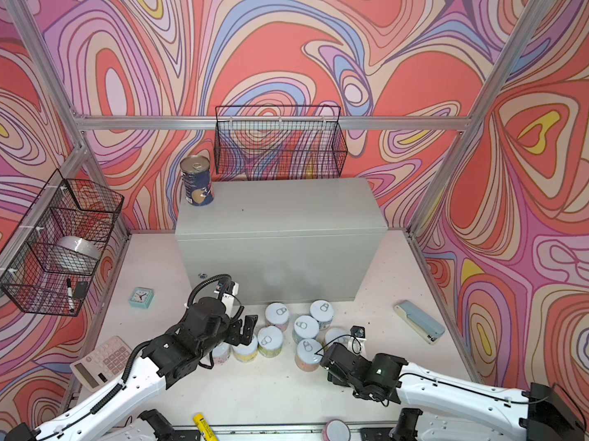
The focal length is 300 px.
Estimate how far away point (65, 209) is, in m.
0.76
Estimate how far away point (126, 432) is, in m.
0.59
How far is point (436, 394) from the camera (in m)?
0.51
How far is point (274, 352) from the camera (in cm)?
88.0
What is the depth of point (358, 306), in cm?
101.8
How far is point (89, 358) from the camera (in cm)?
86.9
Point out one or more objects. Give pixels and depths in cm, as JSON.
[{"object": "dark blue tin can", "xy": [195, 169], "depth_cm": 73.4}, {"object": "silver tape roll", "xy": [76, 253], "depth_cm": 71.3}, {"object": "back left pink can", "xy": [277, 314], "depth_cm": 92.9}, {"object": "pink tape roll", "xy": [336, 433], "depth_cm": 72.8}]
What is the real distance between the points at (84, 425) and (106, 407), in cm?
3.3
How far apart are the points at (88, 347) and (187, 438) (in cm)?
45.5
